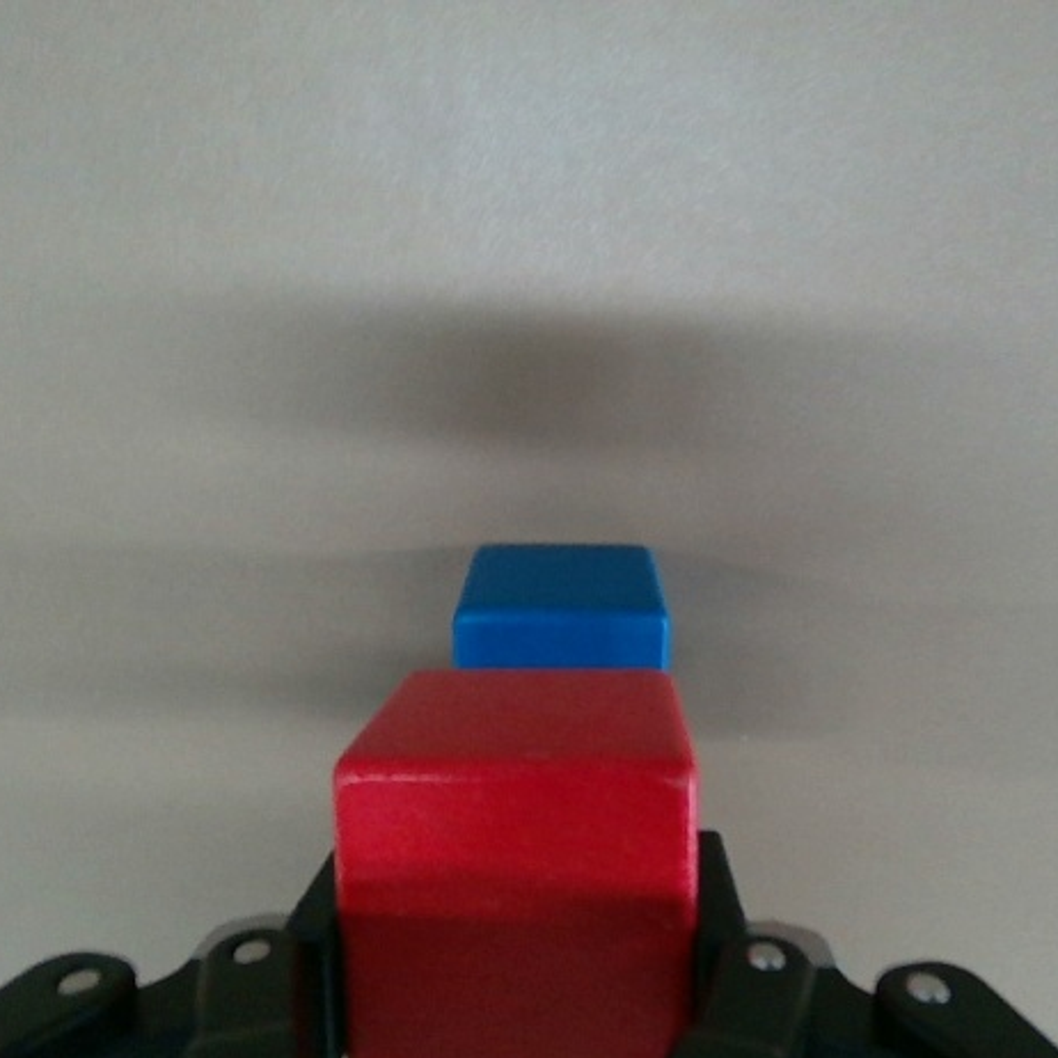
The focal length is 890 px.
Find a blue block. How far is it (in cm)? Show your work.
Position in the image: (537, 605)
Endpoints: (459, 608), (665, 608)
Span in pixels = 665 - 459 = 206 px
True span: about 4.8 cm
Distance = focal length * true span / span in pixels = 890 * 4.8 / 206 = 20.7 cm
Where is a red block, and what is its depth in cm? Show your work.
Position in the image: (516, 807)
Endpoints: (337, 879), (695, 879)
Span in pixels = 695 - 337 = 358 px
True span: about 5.1 cm
Distance = focal length * true span / span in pixels = 890 * 5.1 / 358 = 12.7 cm
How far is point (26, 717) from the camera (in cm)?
25.9
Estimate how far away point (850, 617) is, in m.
0.256
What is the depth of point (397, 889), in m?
0.126
